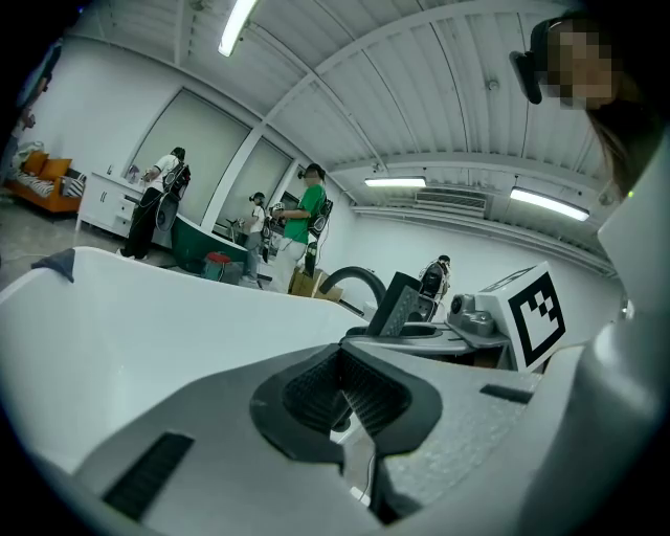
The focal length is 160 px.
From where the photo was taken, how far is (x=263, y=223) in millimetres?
2740

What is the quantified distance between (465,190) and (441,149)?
81.2 centimetres

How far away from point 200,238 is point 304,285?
1835 mm

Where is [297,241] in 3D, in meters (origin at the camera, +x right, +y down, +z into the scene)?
(-0.391, -0.254, 1.562)

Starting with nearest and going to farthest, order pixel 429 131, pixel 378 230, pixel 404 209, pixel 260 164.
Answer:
pixel 429 131 < pixel 260 164 < pixel 404 209 < pixel 378 230

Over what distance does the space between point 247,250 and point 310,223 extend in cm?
153.5

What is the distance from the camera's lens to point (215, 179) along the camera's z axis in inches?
86.93

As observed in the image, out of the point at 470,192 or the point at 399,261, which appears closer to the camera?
the point at 470,192

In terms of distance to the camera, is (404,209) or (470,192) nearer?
(470,192)

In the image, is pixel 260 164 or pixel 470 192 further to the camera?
pixel 260 164

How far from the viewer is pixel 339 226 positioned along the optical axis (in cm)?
440.4

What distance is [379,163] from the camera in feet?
8.103

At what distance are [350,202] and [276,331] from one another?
426.5 centimetres

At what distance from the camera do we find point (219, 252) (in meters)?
1.771

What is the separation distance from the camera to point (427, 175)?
7.965 feet

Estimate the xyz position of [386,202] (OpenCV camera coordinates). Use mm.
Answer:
(1332, -1698, 3934)

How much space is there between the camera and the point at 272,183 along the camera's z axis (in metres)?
2.997

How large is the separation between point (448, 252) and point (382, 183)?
199.4 cm

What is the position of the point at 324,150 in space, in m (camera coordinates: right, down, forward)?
(-0.267, -2.473, 2.919)

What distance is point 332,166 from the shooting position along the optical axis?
11.120 ft

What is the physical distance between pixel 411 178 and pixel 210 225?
357.5cm

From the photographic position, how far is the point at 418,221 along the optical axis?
347.5cm

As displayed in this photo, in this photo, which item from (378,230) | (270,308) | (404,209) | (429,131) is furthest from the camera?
(378,230)
